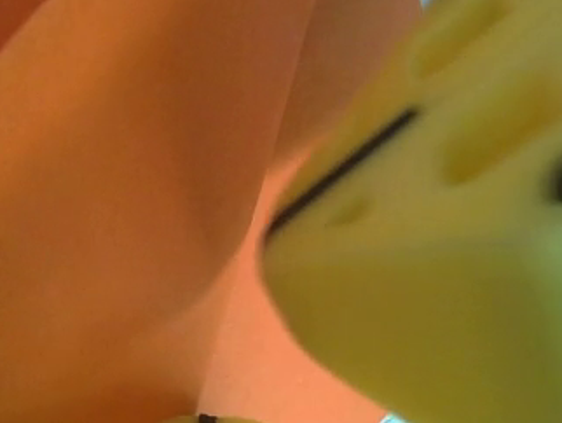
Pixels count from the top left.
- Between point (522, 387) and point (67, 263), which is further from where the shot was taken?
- point (67, 263)
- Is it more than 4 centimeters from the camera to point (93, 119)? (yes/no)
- yes
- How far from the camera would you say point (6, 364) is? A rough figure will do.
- 8 centimeters
